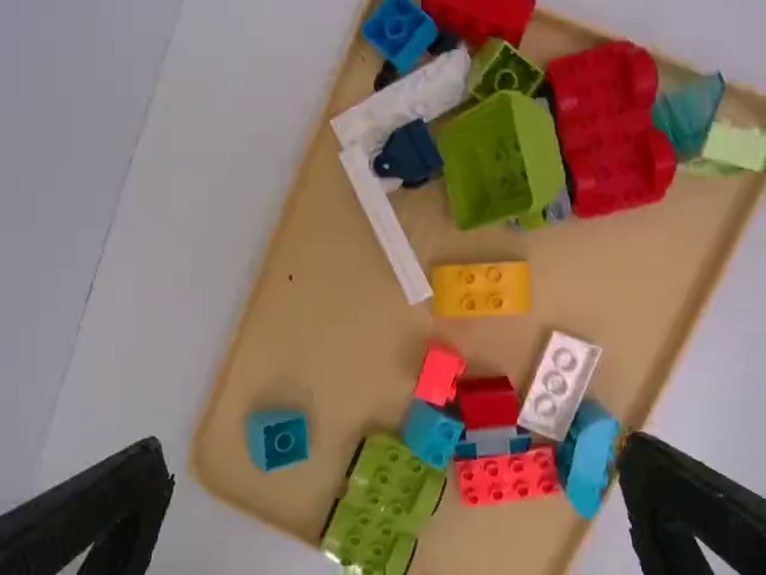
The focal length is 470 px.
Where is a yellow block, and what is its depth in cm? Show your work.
Location: (479, 289)
Edge pixels: (479, 263), (481, 315)
Size in the image = √((481 - 479)² + (315 - 263)²) = 52 px
Real size ≈ 3.2 cm
Distance = focal length · real size / size in the image = 470 · 3.2 / 52 = 28.9 cm
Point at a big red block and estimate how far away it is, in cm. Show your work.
Location: (609, 126)
Edge pixels: (595, 47), (629, 207)
Size in the image = √((629 - 595)² + (207 - 47)²) = 164 px
Real size ≈ 9.3 cm
Distance = focal length · real size / size in the image = 470 · 9.3 / 164 = 26.7 cm
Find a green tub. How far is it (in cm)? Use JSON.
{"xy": [502, 162], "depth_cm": 25.0}
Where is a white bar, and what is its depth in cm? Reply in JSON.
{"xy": [385, 227], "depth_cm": 26.9}
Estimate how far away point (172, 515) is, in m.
0.352
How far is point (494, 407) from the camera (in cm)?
28.5
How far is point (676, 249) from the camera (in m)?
0.289
